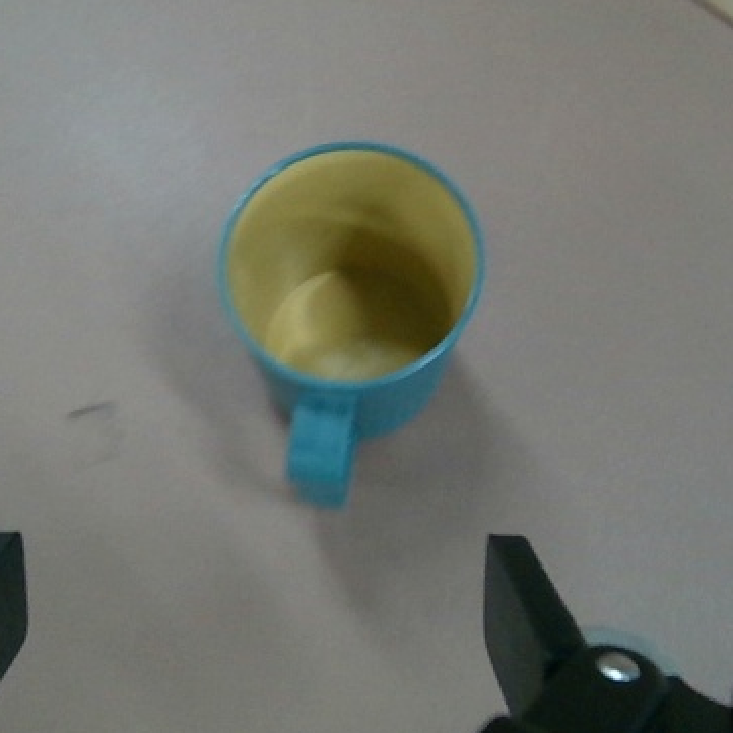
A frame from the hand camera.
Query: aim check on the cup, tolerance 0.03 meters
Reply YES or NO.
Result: NO
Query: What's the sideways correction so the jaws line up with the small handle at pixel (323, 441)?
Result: 0.016 meters to the right
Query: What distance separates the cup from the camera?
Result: 0.332 meters
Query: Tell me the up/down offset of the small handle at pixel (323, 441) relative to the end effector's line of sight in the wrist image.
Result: 0.010 meters up
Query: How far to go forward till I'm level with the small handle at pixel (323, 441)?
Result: 0.068 meters
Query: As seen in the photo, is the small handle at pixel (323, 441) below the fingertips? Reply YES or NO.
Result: NO
